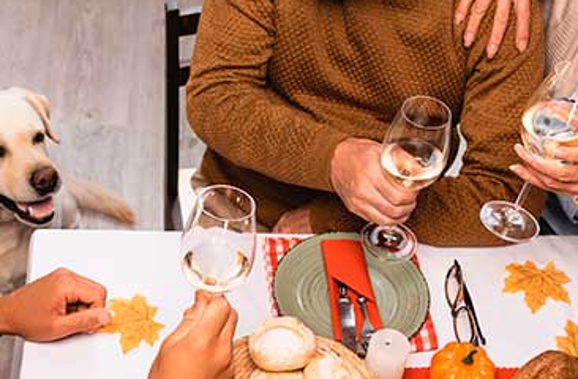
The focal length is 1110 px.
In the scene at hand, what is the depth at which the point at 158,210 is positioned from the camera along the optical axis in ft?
10.6

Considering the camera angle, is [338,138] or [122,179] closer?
[338,138]

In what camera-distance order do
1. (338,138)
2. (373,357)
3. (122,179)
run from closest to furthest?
(373,357), (338,138), (122,179)

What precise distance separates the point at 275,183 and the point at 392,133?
597mm

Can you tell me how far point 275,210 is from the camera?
2.35 m

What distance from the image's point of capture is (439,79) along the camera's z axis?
2.14m

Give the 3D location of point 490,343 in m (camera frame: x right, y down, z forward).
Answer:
(0.33, 0.25, 1.83)

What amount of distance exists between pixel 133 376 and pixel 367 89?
2.57 ft

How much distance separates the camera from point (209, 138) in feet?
7.16

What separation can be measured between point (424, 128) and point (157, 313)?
1.70 ft

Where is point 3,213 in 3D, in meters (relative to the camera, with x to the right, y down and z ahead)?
(-0.66, 0.06, 2.55)

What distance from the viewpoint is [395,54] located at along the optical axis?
2.10 meters

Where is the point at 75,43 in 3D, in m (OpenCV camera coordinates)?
(-0.72, -0.49, 3.70)

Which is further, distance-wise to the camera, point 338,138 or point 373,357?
point 338,138

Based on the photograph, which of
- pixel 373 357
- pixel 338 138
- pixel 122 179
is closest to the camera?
pixel 373 357

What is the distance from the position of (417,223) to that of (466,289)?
0.57 feet

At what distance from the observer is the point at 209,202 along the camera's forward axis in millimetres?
1527

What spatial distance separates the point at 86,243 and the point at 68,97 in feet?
5.64

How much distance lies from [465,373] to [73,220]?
52.7 inches

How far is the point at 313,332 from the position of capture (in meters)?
1.79

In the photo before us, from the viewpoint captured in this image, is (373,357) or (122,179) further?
(122,179)

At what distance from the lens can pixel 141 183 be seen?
10.9 ft

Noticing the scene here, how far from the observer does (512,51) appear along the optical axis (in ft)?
6.77
